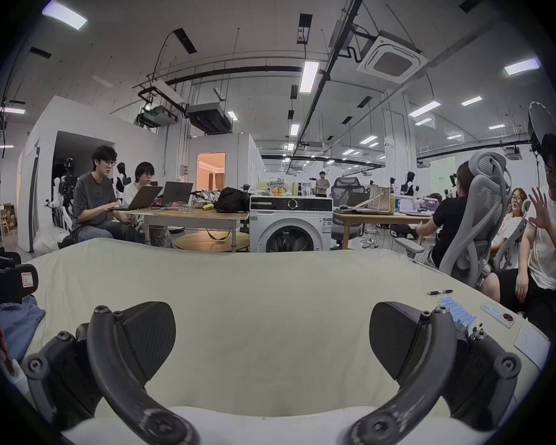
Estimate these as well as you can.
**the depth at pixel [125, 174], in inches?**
From where the picture was taken, pixel [125, 174] is about 102.3 in away.

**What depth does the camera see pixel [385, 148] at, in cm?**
The depth of pixel [385, 148] is 551.0 cm.

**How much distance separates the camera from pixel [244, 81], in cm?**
The camera is separated from pixel [244, 81] by 486.6 cm.

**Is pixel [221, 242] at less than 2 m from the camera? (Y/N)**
Y

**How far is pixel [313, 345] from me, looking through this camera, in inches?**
In this image, the depth of pixel [313, 345] is roughly 11.1 in.

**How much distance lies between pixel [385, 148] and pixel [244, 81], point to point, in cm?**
As the crow flies, pixel [385, 148] to pixel [244, 81] is 583.4 cm.

